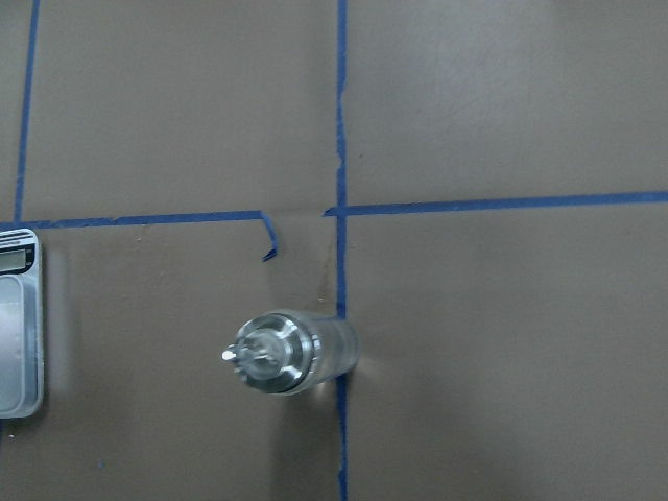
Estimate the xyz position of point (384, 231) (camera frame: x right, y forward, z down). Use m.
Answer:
(0.049, 0.484, -0.018)

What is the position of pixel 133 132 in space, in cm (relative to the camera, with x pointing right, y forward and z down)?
(-23.7, 56.5, -13.7)

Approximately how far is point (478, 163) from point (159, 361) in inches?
15.32

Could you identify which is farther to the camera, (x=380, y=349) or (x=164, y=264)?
(x=164, y=264)

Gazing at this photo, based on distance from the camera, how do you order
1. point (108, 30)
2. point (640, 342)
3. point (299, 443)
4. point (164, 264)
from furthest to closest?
point (108, 30) → point (164, 264) → point (299, 443) → point (640, 342)

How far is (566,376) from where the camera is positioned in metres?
0.430

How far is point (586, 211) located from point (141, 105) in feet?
1.621

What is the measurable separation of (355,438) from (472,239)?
0.221 m

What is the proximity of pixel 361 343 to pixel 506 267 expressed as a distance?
15.6cm

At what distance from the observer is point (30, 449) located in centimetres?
53.2

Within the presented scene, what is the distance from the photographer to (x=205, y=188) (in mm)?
534

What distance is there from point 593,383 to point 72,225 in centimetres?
57.0

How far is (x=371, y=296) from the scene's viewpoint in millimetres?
477

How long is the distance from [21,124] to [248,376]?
49.7cm

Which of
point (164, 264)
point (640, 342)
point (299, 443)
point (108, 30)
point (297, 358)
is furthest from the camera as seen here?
point (108, 30)

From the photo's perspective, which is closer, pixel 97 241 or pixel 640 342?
pixel 640 342

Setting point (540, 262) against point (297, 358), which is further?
point (540, 262)

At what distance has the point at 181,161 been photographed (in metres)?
0.546

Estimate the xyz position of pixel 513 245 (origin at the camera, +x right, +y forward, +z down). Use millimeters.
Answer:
(168, 455, -3)

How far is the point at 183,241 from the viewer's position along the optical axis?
53.0cm

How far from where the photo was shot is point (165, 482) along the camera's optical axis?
1.620 feet

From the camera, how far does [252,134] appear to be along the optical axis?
0.531 meters

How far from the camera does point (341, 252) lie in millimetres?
490
